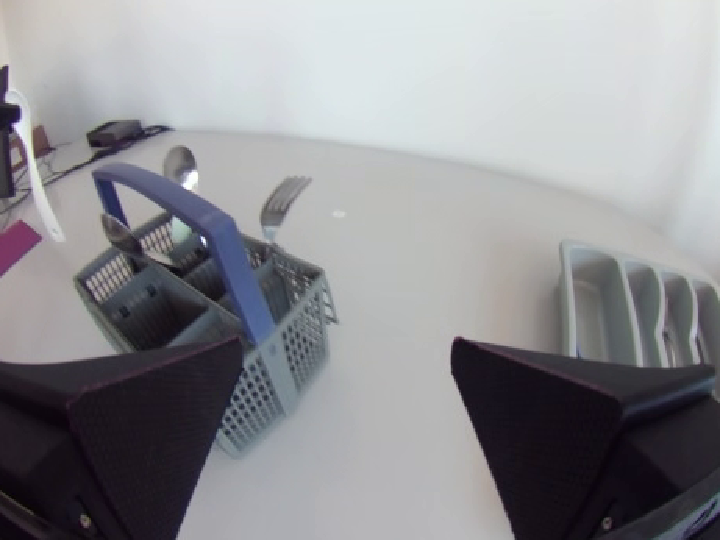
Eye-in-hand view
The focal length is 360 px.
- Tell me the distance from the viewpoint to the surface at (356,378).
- Estimated at 335mm.
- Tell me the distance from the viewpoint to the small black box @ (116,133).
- Estimated at 886mm.
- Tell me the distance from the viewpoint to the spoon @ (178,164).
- Estimated at 303mm.
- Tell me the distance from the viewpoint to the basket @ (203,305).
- Estimated at 261mm.
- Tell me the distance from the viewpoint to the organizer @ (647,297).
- Estimated at 351mm.
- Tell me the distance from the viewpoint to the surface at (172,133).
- Estimated at 936mm.
